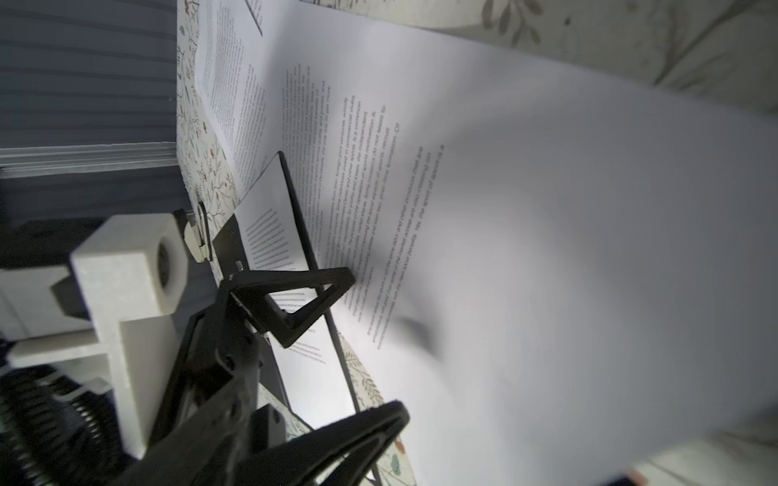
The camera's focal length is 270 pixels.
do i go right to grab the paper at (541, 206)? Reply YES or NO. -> YES
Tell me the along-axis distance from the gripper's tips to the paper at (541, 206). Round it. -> Looks like 0.03 metres.
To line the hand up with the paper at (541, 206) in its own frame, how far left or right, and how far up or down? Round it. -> The gripper should go 0.06 metres to the right and 0.05 metres up.
